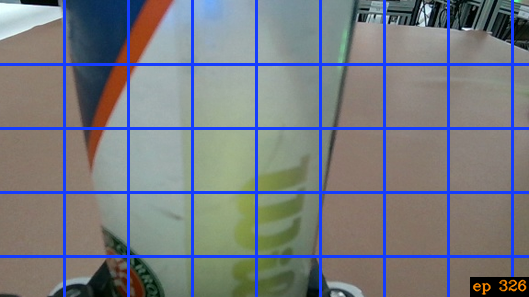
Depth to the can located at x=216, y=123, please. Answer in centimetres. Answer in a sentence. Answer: The camera sees the can located at x=216, y=123 at a depth of 7.7 cm.
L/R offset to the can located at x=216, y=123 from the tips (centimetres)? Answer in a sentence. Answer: The lateral shift required before the jaws line up with the can located at x=216, y=123 is 0.6 cm right.
